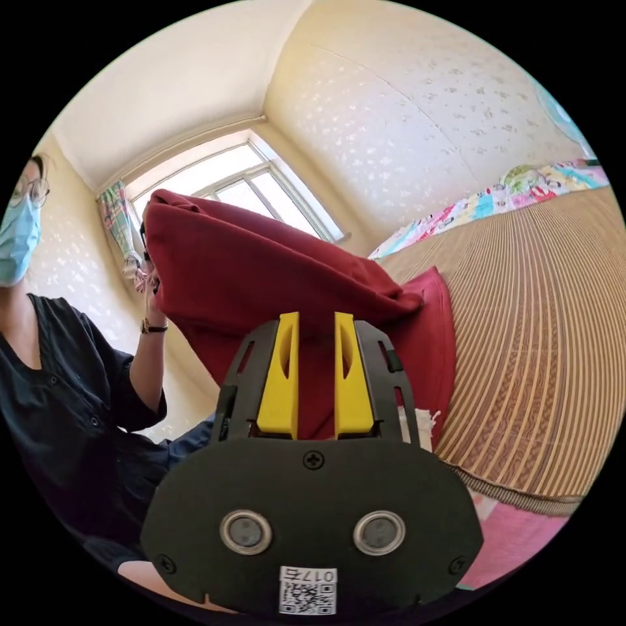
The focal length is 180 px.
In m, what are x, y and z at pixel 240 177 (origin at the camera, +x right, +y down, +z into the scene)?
(-1.228, -2.473, 2.449)

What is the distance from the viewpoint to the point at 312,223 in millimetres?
2797

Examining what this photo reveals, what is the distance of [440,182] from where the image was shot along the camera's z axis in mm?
1335

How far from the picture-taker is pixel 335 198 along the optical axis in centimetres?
259.3

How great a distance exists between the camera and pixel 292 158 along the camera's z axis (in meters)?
2.400

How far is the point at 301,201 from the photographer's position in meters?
2.706

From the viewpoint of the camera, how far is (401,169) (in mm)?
1572

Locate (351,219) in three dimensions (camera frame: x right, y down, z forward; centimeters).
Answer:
(63.8, -163.4, 264.9)

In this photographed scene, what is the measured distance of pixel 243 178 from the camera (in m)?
2.469

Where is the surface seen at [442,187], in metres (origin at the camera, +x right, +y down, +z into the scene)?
(1.430, -1.452, 1.359)

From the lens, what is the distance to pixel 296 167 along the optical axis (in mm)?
2438

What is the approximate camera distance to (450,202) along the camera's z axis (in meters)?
1.409
